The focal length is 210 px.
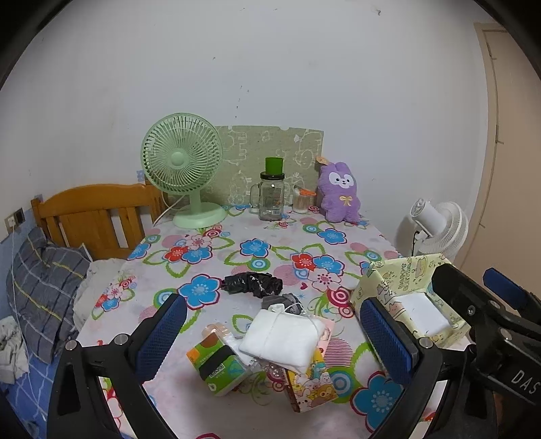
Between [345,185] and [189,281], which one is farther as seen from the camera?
[345,185]

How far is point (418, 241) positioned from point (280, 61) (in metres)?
0.865

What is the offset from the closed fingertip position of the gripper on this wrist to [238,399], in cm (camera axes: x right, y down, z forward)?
(-4.1, 16.3, 6.2)

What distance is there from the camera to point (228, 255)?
46.4 centimetres

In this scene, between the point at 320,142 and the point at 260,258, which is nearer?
the point at 260,258

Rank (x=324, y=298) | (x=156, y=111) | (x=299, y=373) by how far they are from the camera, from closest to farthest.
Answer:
(x=299, y=373) < (x=324, y=298) < (x=156, y=111)

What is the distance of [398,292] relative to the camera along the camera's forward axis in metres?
0.323

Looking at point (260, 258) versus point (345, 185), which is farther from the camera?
point (345, 185)

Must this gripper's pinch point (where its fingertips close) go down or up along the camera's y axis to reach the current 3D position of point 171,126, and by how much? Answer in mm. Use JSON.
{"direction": "up", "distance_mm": 293}

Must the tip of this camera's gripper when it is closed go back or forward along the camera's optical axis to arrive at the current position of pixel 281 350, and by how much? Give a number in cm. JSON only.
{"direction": "forward", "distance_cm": 7.2}

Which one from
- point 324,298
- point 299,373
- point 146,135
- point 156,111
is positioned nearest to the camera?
point 299,373

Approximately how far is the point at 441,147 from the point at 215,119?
3.259 feet

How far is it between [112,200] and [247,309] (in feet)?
2.345

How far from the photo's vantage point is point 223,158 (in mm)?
665

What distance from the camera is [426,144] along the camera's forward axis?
2.204 feet

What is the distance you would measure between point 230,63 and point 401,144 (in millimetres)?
715

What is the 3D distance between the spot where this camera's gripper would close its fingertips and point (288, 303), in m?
0.177

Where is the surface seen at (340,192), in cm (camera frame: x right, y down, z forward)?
(21.7, -13.8, 62.8)

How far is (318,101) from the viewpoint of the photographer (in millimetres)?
591

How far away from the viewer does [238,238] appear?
1.752 ft

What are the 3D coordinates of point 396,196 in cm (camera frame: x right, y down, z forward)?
(54.2, -17.4, 78.3)

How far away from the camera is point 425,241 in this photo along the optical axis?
711mm

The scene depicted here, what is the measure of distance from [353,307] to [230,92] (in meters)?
0.697

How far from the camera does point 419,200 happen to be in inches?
27.31

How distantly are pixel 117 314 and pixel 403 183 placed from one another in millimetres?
1041

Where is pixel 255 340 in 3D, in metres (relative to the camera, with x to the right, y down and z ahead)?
(-0.020, 0.122, 0.222)

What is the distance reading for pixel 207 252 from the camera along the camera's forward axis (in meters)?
0.473
